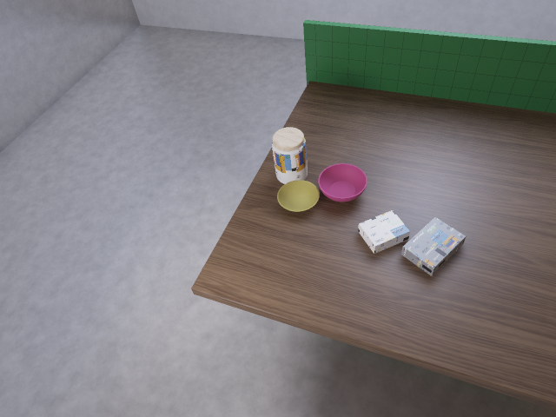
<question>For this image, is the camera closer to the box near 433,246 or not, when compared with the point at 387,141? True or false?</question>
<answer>True.</answer>
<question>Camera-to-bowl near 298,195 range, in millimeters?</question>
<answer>Approximately 1094 millimetres.</answer>
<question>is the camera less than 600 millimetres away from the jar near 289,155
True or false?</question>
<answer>False.</answer>
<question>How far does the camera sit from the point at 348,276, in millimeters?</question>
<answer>Approximately 931 millimetres.</answer>
